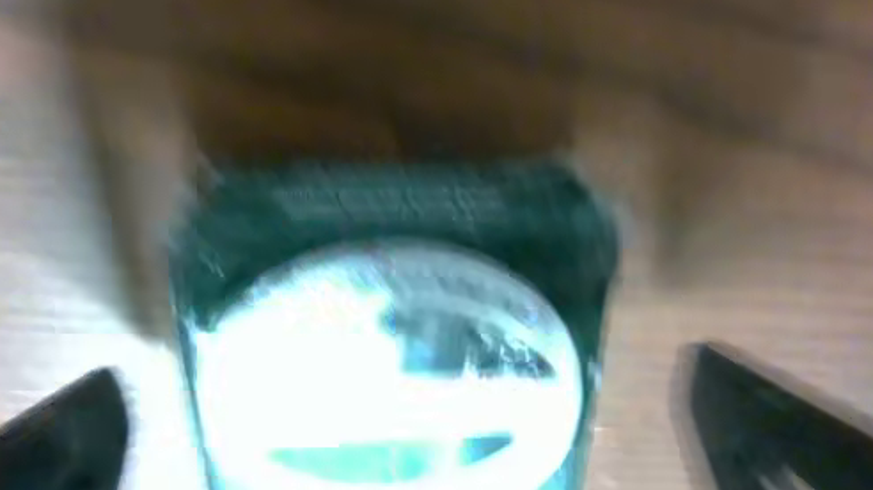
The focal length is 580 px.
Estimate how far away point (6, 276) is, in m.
0.101
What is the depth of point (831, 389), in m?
0.123
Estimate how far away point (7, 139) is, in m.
0.092
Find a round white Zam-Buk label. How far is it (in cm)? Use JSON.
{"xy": [389, 375], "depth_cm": 8.1}
